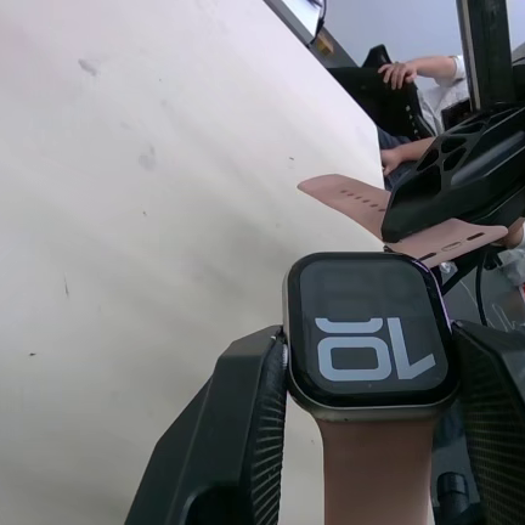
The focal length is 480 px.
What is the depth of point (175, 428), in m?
0.066
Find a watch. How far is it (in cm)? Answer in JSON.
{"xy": [373, 373], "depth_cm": 9.1}
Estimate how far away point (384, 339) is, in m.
0.096
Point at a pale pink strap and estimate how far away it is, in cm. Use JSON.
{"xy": [376, 462], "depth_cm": 9.2}
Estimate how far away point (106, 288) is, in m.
0.182
